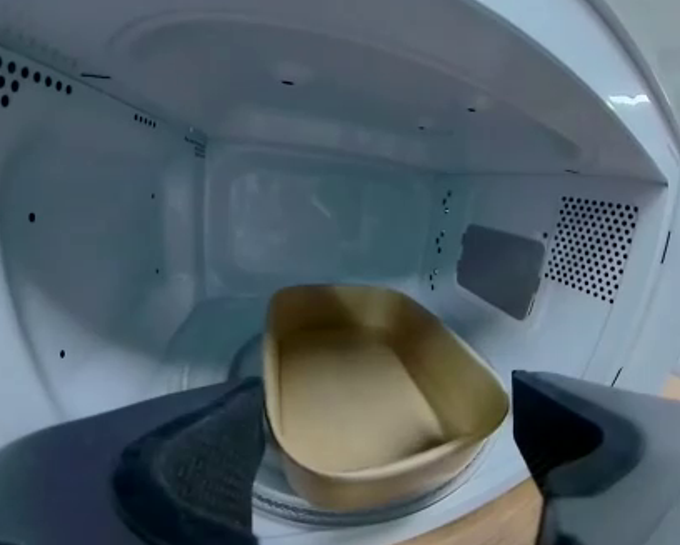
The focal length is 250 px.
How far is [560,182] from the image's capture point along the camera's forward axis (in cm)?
13.5

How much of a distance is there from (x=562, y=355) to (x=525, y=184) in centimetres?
14.6

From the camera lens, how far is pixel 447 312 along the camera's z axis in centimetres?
28.4

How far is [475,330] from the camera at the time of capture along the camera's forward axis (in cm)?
23.3

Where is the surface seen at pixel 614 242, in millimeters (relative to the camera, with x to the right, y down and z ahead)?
(169, -17, 99)

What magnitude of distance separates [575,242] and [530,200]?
2.18 inches

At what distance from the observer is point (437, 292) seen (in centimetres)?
30.8

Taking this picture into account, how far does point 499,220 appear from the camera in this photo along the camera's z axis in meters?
0.204

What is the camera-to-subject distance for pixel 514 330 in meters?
0.183

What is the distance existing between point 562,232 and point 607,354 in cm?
9.4

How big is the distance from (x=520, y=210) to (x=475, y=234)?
63 millimetres

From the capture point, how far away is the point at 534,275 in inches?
6.50

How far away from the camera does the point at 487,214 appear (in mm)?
219

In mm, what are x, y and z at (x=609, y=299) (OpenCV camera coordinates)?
(168, 20, 103)

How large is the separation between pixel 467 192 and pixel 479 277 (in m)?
0.099

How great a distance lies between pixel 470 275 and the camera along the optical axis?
9.64 inches

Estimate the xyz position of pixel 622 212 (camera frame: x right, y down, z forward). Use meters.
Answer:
(0.172, -0.036, 0.092)
